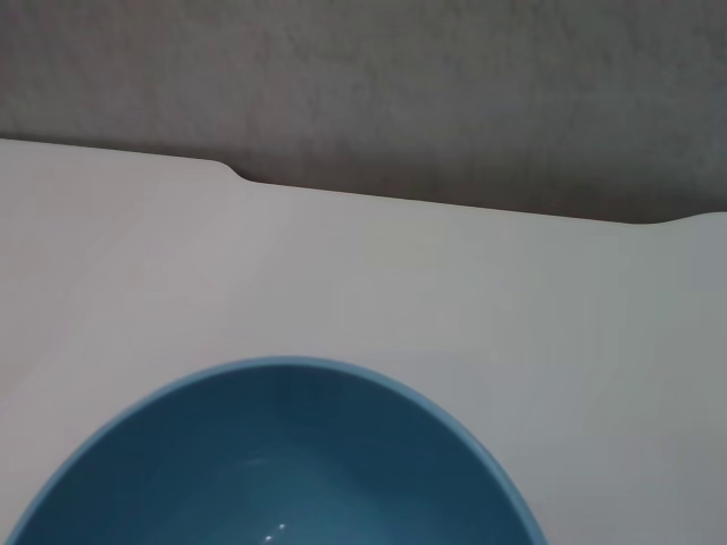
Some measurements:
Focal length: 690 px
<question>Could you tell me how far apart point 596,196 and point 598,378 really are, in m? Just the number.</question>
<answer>0.172</answer>
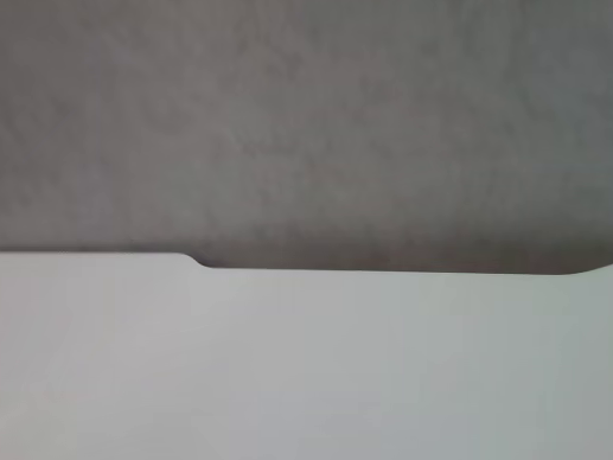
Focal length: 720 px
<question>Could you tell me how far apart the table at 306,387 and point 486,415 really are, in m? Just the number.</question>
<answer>0.121</answer>
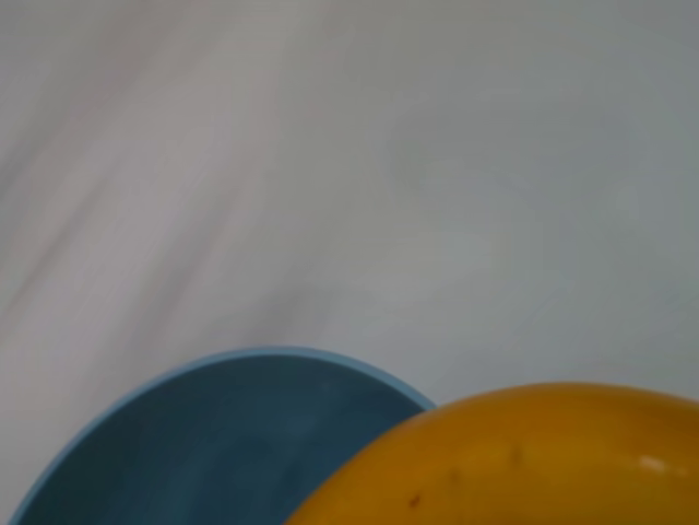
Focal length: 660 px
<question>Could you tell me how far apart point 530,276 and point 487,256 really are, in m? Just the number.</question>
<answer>0.020</answer>
